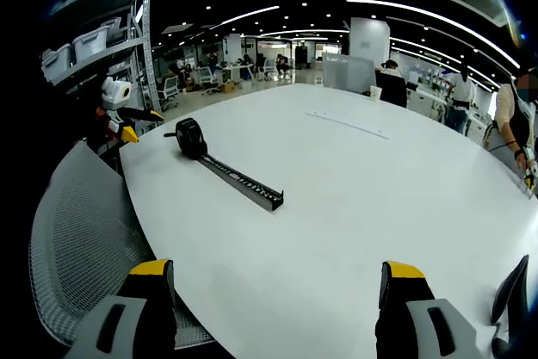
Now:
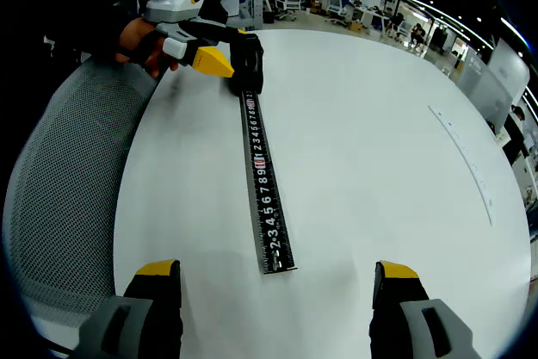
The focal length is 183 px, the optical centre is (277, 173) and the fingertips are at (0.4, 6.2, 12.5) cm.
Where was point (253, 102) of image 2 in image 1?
[211, 160]
